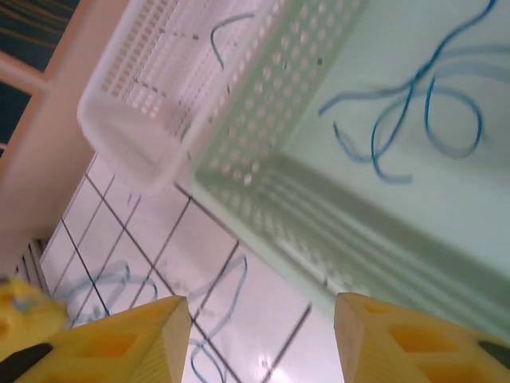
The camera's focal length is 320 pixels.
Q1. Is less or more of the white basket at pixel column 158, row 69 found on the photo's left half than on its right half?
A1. more

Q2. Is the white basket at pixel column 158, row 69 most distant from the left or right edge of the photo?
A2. right

